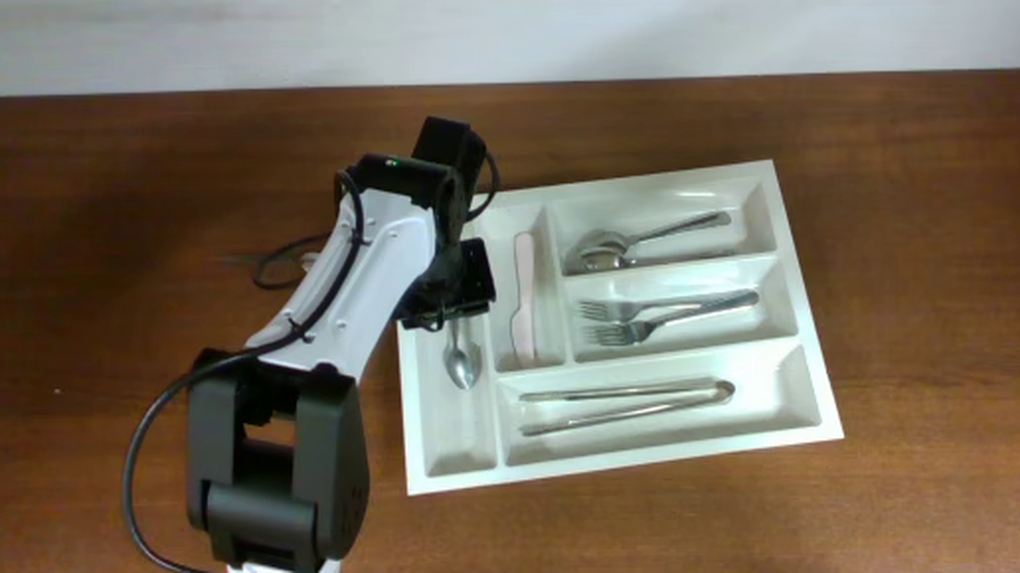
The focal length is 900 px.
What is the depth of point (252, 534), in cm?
53.2
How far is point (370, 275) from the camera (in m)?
0.578
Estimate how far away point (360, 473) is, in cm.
55.2
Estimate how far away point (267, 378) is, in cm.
52.4
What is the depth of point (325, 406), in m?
0.497
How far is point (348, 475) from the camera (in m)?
0.529
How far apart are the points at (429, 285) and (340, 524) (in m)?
0.294
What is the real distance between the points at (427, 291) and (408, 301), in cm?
4.3
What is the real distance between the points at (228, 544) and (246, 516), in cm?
2.8
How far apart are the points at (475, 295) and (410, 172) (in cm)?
19.1
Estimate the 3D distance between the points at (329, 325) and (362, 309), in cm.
2.7
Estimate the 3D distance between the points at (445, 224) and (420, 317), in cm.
17.0
